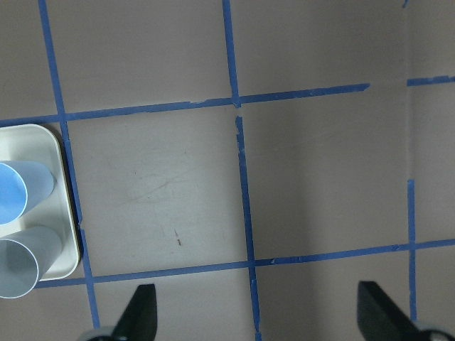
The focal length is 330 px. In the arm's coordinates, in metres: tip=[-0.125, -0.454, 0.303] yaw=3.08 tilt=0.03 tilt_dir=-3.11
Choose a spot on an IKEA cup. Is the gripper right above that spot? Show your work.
IKEA cup: pixel (25, 180)
Going straight down, the gripper lands at: (233, 188)
Gap right in the picture ≈ -0.244 m
Gap up in the picture ≈ 0.028 m
Picture right, in the arm's axes = (cos(yaw), sin(yaw)) = (cos(3.08), sin(3.08)) = (-0.998, 0.062)
Picture up, in the arm's axes = (-sin(yaw), cos(yaw)) = (-0.062, -0.998)
Move = gap right * picture right + gap up * picture up = -0.244 * (-0.998, 0.062) + 0.028 * (-0.062, -0.998) = (0.242, -0.043) m
Target = tip + move = (-0.125, -0.454) + (0.242, -0.043) = (0.117, -0.497) m
Length of the move = sqrt(0.242^2 + (-0.043)^2) = 0.246 m
Lined up (within 0.02 m)? 0.246 >= 0.02, so no
